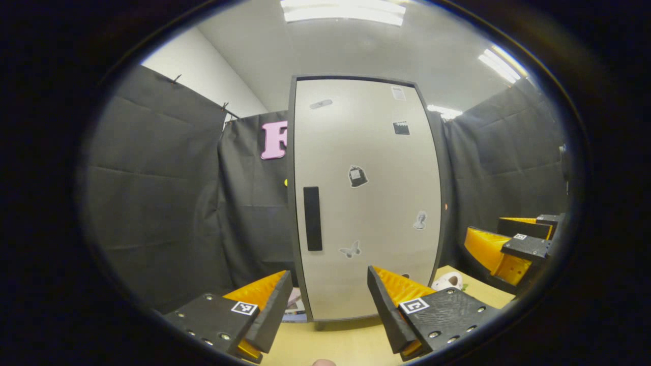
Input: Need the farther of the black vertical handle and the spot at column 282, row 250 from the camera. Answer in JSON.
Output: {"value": "spot at column 282, row 250"}
